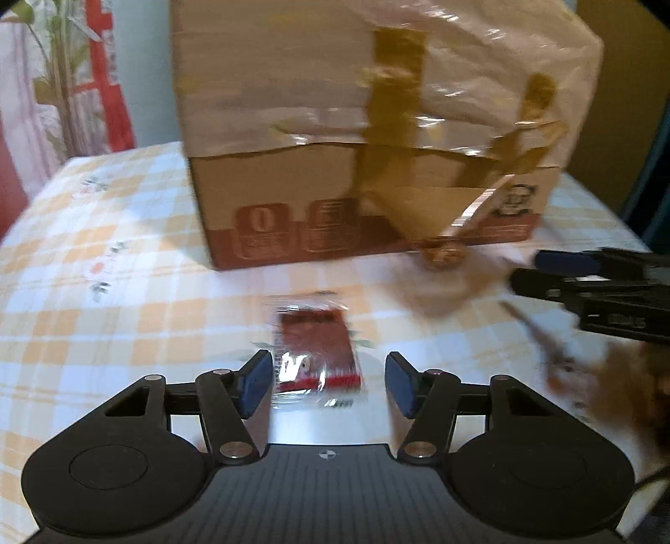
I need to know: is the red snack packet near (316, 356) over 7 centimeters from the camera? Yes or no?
yes
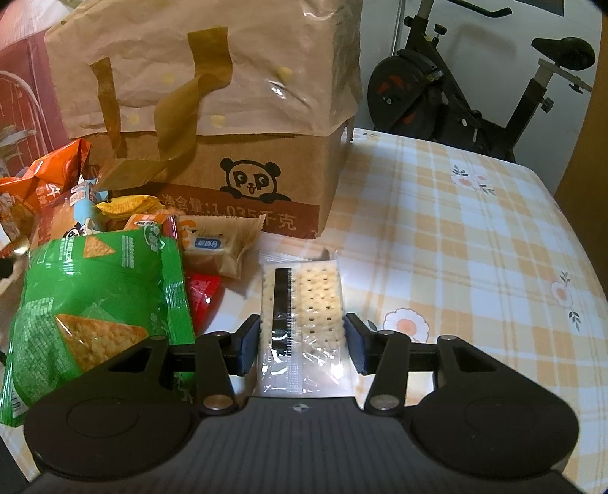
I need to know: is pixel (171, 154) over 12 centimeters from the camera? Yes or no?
yes
